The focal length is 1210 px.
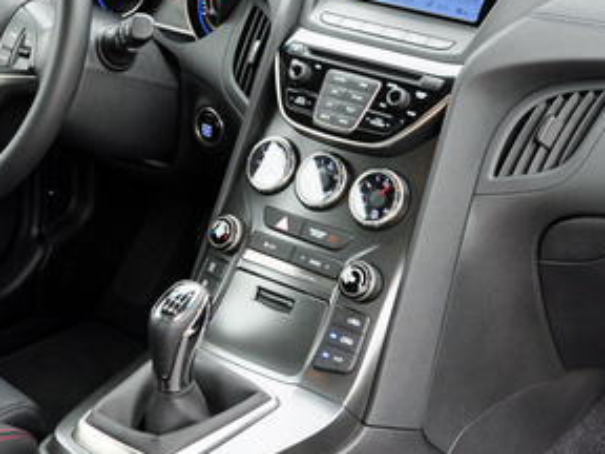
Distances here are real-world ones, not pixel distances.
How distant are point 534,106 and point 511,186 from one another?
0.35 feet

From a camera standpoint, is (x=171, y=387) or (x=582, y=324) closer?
(x=171, y=387)

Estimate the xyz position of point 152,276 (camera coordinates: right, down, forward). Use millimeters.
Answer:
(-324, 106, 2589)

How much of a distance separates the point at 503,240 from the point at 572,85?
0.22 metres

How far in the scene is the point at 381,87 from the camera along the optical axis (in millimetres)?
1645

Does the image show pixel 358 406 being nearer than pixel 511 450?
Yes

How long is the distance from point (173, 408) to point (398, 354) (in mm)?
309

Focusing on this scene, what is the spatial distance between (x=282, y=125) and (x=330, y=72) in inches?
4.3

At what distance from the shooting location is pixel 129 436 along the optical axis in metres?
1.43

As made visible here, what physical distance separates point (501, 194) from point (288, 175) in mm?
298

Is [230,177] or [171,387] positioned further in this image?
[230,177]

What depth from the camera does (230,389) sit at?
5.16 ft

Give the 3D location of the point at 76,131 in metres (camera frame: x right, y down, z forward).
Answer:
(-0.38, -0.16, 2.01)

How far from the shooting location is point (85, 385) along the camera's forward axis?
97.2 inches

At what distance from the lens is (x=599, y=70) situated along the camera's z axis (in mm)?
1514

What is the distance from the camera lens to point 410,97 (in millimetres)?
1614

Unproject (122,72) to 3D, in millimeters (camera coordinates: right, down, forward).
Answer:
(-290, -250, 1933)

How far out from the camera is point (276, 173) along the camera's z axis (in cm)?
171

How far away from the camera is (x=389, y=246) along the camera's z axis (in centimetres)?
161

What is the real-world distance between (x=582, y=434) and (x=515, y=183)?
0.58 metres

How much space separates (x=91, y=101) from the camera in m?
1.93
